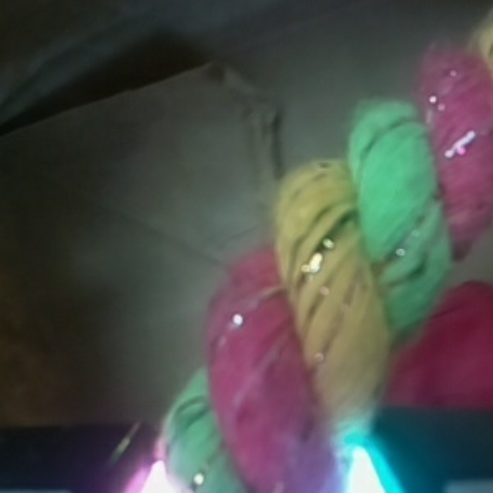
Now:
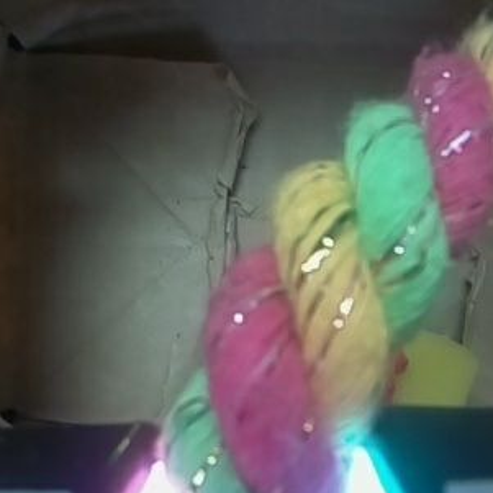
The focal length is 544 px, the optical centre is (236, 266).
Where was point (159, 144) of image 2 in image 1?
[174, 187]
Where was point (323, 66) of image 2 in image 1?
[334, 12]
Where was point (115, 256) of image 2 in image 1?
[172, 339]
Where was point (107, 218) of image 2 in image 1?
[146, 298]
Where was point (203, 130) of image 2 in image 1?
[219, 149]
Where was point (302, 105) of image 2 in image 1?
[326, 72]
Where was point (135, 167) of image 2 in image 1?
[156, 226]
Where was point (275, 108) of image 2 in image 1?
[295, 88]
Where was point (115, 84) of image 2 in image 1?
[96, 136]
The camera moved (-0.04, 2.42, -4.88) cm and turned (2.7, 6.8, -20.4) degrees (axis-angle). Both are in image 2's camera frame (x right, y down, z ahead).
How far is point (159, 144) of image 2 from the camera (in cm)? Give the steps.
In image 1: (174, 187)
Lens distortion: small
With the camera's turn undone = (174, 187) rotated by (-2.7, -6.8, 20.4) degrees = (137, 183)
Disparity in y = 183 - 144 = 39 px
Pixels from centre = 183 - 266 = -83 px
Depth = (focal length * move down - pixels from centre * move ahead) / disparity = (544 * 2.42 - (-83) * (-4.88)) / 39 = (1316.48 - 405.04) / 39 = 911.44 / 39 = 23.4 cm
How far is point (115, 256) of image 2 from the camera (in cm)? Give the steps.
In image 1: (172, 339)
Lens distortion: small
With the camera's turn undone = (172, 339) rotated by (-2.7, -6.8, 20.4) degrees = (79, 327)
Disparity in y = 327 - 256 = 71 px
Pixels from centre = 327 - 266 = 61 px
Depth = (focal length * move down - pixels from centre * move ahead) / disparity = (544 * 2.42 - 61 * (-4.88)) / 71 = (1316.48 - (-297.68)) / 71 = 1614.16 / 71 = 22.7 cm
